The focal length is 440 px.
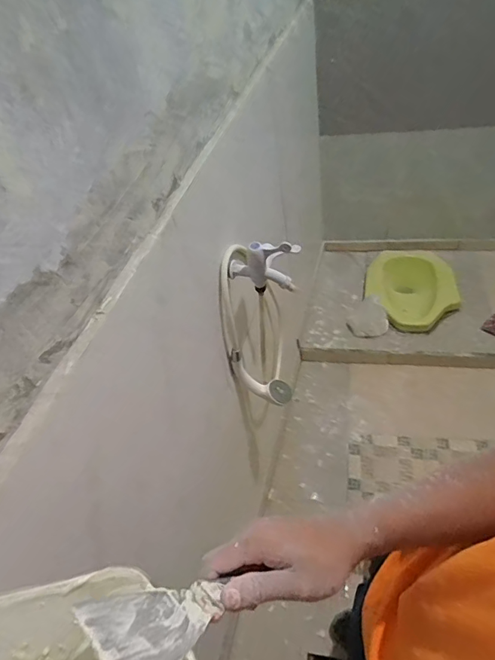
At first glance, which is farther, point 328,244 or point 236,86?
point 328,244

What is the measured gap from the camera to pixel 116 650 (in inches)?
10.85

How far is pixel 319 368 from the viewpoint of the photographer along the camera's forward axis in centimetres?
174.4

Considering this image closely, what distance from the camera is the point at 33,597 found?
0.310m

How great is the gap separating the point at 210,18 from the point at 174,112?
24.7 cm

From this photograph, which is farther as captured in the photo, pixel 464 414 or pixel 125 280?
pixel 464 414

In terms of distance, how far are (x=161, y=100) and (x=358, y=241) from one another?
5.141 feet

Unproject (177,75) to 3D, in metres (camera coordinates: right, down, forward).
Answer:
(-0.109, -0.398, 0.688)

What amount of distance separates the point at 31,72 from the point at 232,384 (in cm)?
72.9

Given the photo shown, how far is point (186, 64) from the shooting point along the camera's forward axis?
71.1 cm

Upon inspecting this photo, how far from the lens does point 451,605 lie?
340 mm

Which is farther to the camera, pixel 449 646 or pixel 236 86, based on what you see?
pixel 236 86

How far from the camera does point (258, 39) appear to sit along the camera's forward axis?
3.315 feet

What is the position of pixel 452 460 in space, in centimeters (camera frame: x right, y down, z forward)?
(69.7, 44.5, 149.7)

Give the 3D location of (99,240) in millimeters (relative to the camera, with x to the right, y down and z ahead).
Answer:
(-180, -108, 534)

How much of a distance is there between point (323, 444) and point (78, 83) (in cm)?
133.9

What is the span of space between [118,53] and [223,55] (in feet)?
1.204

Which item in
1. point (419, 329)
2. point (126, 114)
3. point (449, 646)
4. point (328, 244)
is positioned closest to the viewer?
point (449, 646)

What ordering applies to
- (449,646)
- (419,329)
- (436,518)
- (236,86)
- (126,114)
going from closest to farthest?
(449,646), (436,518), (126,114), (236,86), (419,329)

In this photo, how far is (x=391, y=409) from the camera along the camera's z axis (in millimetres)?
1607

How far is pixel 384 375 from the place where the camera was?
1695 millimetres

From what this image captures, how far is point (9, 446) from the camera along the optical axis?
427 mm

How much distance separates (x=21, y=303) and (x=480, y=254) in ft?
7.197
